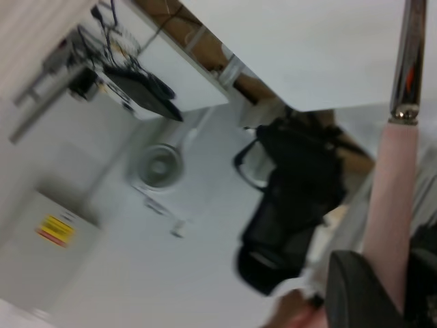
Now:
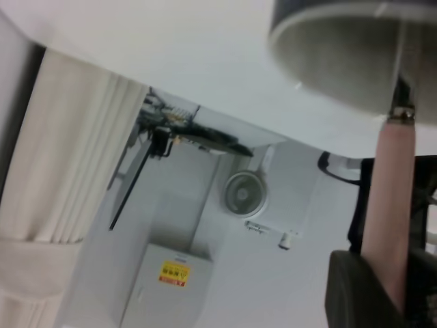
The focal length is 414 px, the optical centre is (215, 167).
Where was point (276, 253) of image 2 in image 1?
[167, 238]
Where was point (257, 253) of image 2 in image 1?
[147, 231]
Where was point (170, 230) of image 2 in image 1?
[64, 185]
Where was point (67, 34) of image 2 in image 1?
out of view
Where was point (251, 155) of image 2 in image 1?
[181, 120]
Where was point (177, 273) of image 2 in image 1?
[59, 231]
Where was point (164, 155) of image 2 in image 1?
[85, 98]
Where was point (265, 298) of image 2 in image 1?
[142, 278]
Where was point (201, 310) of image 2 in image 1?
[72, 275]
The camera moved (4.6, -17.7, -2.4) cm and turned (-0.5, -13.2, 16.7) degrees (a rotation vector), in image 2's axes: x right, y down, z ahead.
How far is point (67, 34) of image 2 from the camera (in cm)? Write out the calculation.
In image 1: out of view, so can't triangulate
Estimated depth ~ 56.5 cm
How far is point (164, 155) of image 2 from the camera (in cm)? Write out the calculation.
In image 1: (85, 98)
Lens distortion: small
Corrected for the turn = (85, 98) rotated by (0.5, 13.2, -16.7) degrees = (169, 123)
Disparity in y = 123 - 155 = -32 px
Pixels from centre = 123 - 167 = -44 px
Depth = (focal length * move down - pixels from centre * move ahead) / disparity = (414 * (-17.7) - (-44) * (-2.4)) / (-32) = (-7327.8 - 105.6) / (-32) = -7433.4 / (-32) = 232.3 cm
